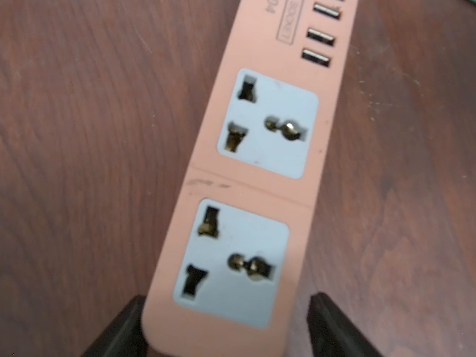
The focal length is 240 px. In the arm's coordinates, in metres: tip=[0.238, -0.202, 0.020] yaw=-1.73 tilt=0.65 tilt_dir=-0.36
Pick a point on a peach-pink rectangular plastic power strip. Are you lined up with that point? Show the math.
Peach-pink rectangular plastic power strip: pixel (296, 11)
Going straight down, the gripper lands at: (233, 297)
Offset right in the picture ≈ 0.023 m
Offset up in the picture ≈ 0.106 m
Picture right, in the arm's axes = (cos(yaw), sin(yaw)) = (cos(-1.73), sin(-1.73)) = (-0.159, -0.987)
Picture up, in the arm's axes = (-sin(yaw), cos(yaw)) = (0.987, -0.159)
Move = offset right · picture right + offset up · picture up = 0.023 · (-0.159, -0.987) + 0.106 · (0.987, -0.159) = (0.101, -0.040) m
New position = tip + move = (0.238, -0.202) + (0.101, -0.040) = (0.339, -0.242) m
Distance to move = √(0.101² + (-0.040)²) = 0.109 m
Lined up (within 0.02 m)? 0.109 ≥ 0.02, so no
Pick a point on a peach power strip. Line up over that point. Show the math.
Peach power strip: pixel (221, 295)
Going straight down, the gripper lands at: (233, 297)
Offset right in the picture ≈ -0.007 m
Offset up in the picture ≈ 0.008 m
Picture right, in the arm's axes = (cos(yaw), sin(yaw)) = (cos(-1.73), sin(-1.73)) = (-0.159, -0.987)
Picture up, in the arm's axes = (-sin(yaw), cos(yaw)) = (0.987, -0.159)
Move = offset right · picture right + offset up · picture up = -0.007 · (-0.159, -0.987) + 0.008 · (0.987, -0.159) = (0.009, 0.006) m
New position = tip + move = (0.238, -0.202) + (0.009, 0.006) = (0.247, -0.196) m
Distance to move = √(0.009² + 0.006²) = 0.011 m
Already lined up (within 0.02 m)? 0.011 < 0.02, so yes
